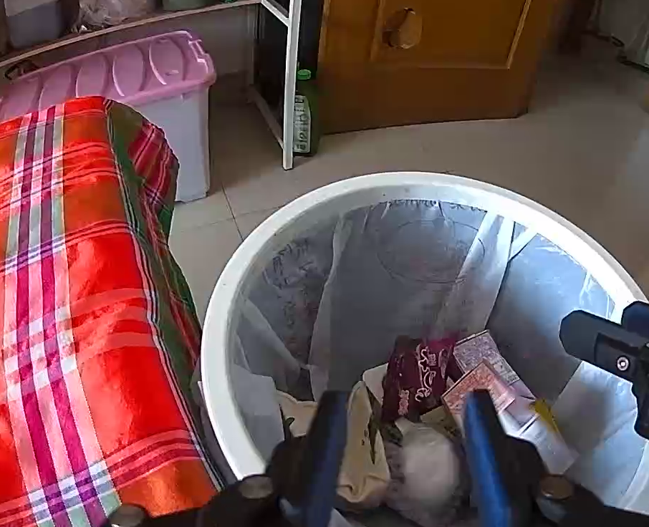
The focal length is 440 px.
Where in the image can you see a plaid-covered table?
[16, 335]

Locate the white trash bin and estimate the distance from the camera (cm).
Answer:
[238,298], 20.6 cm

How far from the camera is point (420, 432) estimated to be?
0.756 ft

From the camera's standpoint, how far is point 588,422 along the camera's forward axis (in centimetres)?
21.9

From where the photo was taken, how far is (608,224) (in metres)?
1.09

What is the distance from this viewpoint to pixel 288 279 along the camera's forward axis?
0.26 meters

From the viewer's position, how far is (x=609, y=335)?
13.6cm

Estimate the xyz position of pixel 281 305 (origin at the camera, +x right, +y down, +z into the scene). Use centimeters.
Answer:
(-2.5, 2.5, 26.0)

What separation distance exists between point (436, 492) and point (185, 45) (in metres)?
1.03

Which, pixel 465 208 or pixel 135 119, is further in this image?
pixel 135 119

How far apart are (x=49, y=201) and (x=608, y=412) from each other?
370 millimetres

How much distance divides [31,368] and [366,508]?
0.18 metres

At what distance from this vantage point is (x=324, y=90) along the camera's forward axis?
3.730 feet

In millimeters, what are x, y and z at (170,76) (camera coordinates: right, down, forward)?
(-323, -376, 803)

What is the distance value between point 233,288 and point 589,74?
2660 mm

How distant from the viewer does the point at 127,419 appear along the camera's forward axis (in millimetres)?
158

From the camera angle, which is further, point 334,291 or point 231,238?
point 231,238

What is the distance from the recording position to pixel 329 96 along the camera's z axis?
115.3 centimetres

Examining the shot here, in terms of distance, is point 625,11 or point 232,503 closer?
point 232,503
